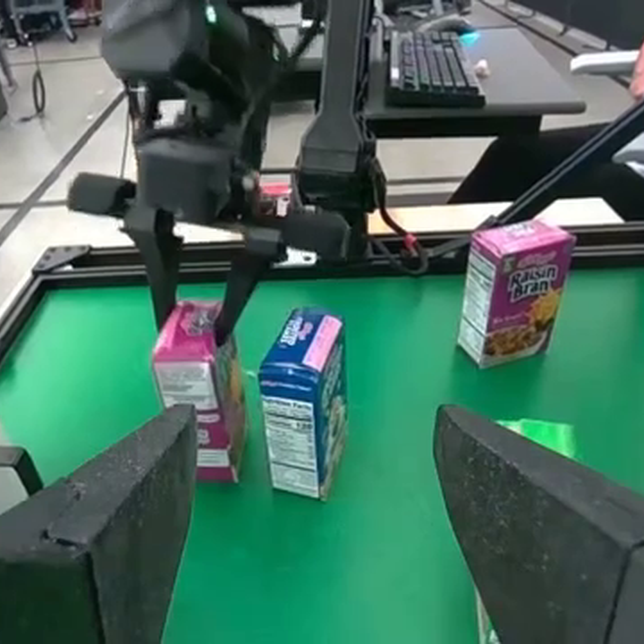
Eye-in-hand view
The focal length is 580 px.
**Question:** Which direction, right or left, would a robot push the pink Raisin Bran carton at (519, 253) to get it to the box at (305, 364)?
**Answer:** Left

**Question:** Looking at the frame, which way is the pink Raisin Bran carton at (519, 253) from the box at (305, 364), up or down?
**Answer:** Up

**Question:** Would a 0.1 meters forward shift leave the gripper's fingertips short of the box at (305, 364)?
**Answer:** Yes

